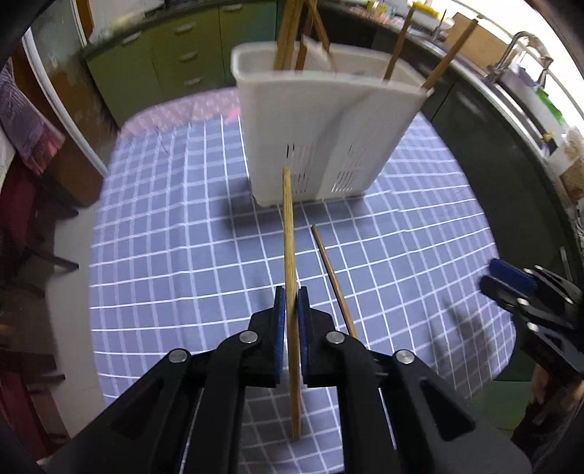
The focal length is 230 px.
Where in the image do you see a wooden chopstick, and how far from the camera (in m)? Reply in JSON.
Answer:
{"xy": [289, 233], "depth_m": 0.138}

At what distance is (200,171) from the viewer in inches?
10.28

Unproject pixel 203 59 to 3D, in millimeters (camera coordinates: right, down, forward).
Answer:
(-587, -1219, 1072)

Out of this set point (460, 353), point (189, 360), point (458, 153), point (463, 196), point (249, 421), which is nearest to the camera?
point (189, 360)

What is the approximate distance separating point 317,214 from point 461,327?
238 mm

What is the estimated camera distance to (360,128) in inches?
6.09

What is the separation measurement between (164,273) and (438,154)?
45.1cm

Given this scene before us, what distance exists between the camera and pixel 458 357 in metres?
0.19

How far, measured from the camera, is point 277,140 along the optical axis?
0.16m

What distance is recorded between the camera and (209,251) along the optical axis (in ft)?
0.73

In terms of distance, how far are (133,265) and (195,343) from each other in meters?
0.12

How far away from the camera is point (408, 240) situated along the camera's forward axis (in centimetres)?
24.6

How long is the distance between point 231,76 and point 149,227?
1.67 meters

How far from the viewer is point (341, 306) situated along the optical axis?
212mm

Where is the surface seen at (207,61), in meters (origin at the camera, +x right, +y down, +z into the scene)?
(-0.571, -1.220, 1.108)

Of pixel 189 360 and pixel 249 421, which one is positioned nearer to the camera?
pixel 189 360

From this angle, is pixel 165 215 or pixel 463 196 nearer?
pixel 165 215

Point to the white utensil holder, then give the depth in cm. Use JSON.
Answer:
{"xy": [325, 124], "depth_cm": 14.8}

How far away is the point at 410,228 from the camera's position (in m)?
0.25
